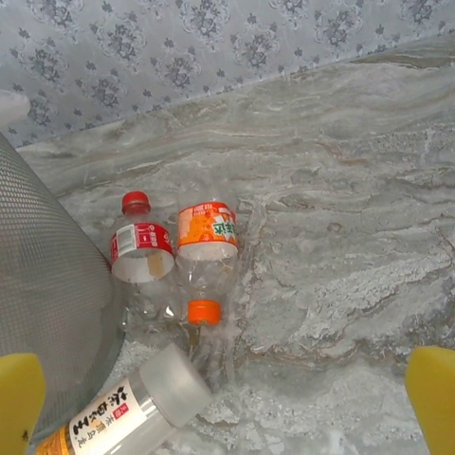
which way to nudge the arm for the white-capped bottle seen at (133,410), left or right Confirmed: left.
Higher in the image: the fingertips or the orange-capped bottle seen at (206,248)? The orange-capped bottle seen at (206,248) is higher in the image.
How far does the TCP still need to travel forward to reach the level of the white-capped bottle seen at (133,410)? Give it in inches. Roughly 4.7 in ahead of the tips.
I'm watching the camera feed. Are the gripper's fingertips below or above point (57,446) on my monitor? In the photo, the gripper's fingertips are above point (57,446).
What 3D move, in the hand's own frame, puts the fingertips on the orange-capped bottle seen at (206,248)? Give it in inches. Move the gripper 0.6 in left, 3.7 in down and 9.3 in forward.
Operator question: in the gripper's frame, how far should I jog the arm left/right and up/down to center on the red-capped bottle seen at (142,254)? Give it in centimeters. The sideways and vertical offset from the gripper's axis to the red-capped bottle seen at (142,254) is 7.5 cm left and 10.3 cm down.
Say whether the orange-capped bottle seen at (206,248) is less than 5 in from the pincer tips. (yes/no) no
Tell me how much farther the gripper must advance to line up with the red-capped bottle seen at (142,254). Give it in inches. 9.5 in forward.
